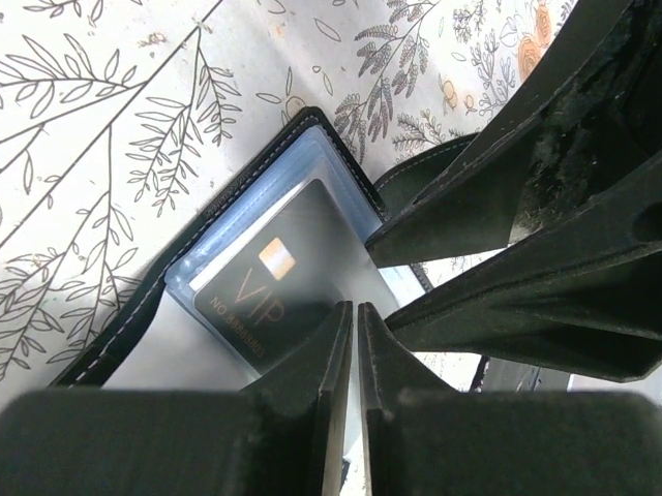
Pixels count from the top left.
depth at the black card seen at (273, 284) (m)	0.138
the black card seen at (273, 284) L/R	left
